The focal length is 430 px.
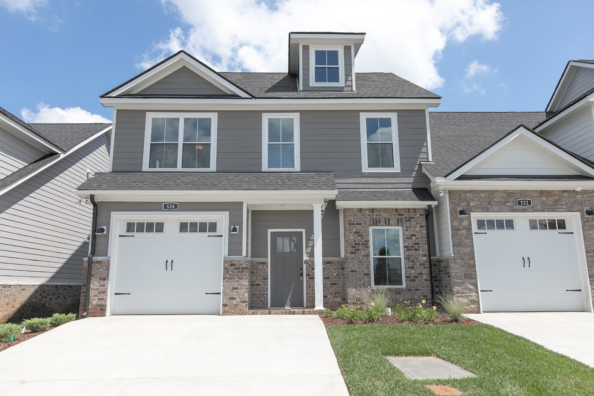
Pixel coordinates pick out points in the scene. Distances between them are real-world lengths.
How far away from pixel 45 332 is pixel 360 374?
255 inches

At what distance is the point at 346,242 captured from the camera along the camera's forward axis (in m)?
11.3

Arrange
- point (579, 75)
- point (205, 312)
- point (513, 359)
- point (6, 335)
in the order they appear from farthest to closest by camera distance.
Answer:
point (579, 75), point (205, 312), point (6, 335), point (513, 359)

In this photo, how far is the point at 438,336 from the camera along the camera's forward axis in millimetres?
7730

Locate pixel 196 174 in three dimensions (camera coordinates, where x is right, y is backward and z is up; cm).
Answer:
(-276, -1177, 64)

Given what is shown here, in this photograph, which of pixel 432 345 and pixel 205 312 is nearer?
pixel 432 345

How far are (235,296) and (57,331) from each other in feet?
12.5

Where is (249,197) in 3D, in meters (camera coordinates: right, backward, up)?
(-1.21, -10.90, 0.01)

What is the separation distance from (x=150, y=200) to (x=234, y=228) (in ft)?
7.43

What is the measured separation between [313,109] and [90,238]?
7.13m

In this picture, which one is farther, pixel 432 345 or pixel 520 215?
pixel 520 215

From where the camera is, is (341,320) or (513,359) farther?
(341,320)

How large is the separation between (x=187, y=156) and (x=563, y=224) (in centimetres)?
1026

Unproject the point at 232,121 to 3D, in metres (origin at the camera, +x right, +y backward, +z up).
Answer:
(-1.88, -12.47, 2.23)

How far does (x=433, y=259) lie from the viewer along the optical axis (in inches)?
455

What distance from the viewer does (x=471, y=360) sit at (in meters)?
6.21

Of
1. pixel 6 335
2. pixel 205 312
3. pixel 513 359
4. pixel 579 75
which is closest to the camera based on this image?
pixel 513 359

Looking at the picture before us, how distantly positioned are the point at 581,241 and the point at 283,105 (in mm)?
8667

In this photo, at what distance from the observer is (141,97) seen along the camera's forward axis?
1222 cm

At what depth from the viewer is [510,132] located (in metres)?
11.3

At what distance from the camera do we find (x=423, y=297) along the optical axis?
1108 centimetres

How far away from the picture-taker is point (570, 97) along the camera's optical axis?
14.9 meters

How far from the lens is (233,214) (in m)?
10.9
